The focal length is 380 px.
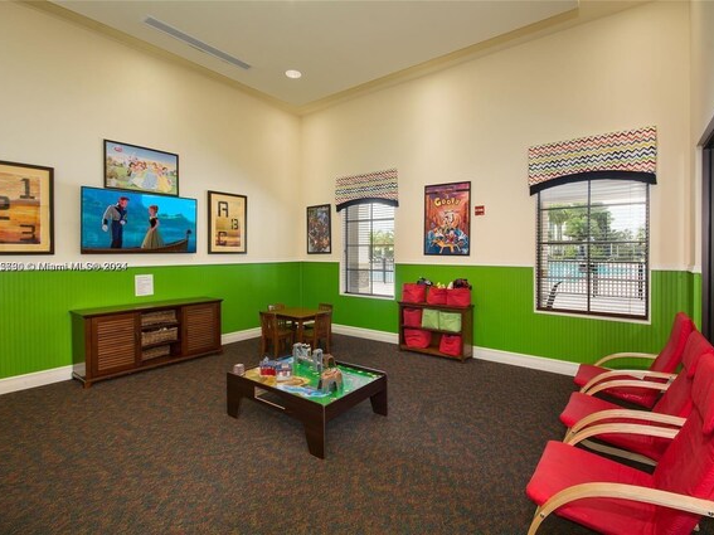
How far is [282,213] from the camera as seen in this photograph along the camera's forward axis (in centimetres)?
680

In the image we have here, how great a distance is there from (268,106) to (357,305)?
3.75m

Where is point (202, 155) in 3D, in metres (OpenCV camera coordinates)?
(-2.27, -1.64, 5.59)

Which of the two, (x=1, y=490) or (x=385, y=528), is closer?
(x=385, y=528)

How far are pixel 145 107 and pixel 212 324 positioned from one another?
295cm

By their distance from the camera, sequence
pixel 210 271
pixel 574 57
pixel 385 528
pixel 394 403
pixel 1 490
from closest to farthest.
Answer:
pixel 385 528
pixel 1 490
pixel 394 403
pixel 574 57
pixel 210 271

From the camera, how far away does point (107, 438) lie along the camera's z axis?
3001mm

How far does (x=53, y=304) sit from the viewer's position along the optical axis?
4241 millimetres

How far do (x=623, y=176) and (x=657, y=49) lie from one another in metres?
1.31

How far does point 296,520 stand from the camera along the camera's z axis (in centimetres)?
207

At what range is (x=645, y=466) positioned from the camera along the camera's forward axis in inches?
100

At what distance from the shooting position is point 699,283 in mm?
3353

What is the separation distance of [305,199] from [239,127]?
5.40ft

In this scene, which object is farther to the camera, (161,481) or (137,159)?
(137,159)

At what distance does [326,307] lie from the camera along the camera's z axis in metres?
5.54

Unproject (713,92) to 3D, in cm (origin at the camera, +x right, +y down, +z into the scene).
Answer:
(265, -130, 270)

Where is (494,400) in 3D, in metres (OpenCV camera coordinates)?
(1.34, 1.30, 3.62)

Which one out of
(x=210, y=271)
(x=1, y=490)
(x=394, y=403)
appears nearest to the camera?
(x=1, y=490)

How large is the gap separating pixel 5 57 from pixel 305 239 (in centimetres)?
438

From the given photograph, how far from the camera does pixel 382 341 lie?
595 cm

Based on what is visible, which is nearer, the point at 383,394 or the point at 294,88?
the point at 383,394

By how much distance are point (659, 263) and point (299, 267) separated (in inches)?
212

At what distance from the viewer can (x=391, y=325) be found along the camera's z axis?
5923 mm
